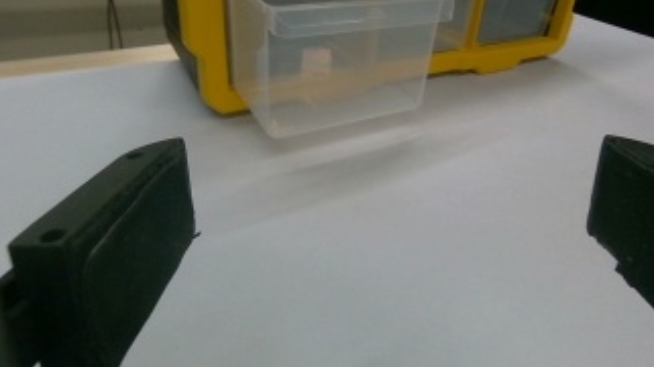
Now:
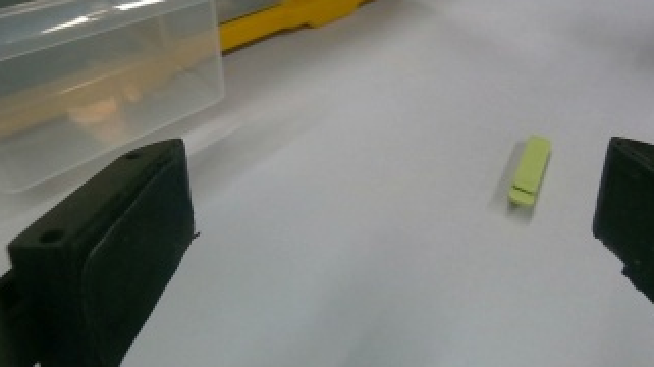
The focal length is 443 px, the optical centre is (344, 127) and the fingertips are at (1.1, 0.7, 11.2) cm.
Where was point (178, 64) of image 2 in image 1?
[381, 78]
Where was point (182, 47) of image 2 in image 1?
[385, 66]
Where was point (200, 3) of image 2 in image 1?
[426, 23]
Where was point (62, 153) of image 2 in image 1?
[303, 121]
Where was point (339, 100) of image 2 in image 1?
[504, 131]
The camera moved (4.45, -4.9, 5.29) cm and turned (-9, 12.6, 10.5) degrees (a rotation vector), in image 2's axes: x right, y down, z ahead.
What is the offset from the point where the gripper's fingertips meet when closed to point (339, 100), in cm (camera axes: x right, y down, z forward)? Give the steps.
Same point in image 1: (504, 131)
Lens distortion: small
Corrected for the turn = (504, 131) rotated by (9, -12.6, -10.5) degrees = (394, 43)
Shift in y = 43 - 100 = -57 px
Pixels from centre = 43 - 127 = -84 px
Depth = (focal length * move down - pixels from centre * move ahead) / shift = (443 * (-4.9) - (-84) * 5.29) / (-57) = (-2170.7 - (-444.36)) / (-57) = -1726.34 / (-57) = 30.3 cm
Right of the camera = (x - centre x) * depth / focal length = (339 - 344) * 30.3 / 443 = -0.3 cm
Down from the camera = (y - centre y) * depth / focal length = (100 - 127) * 30.3 / 443 = -1.8 cm
Offset = (right, down, depth) - fingertips = (-0.3, -1.8, 30.3) - (1.1, 0.7, 11.2) = (-1.4, -2.5, 19.1) cm
Between the fingers? no
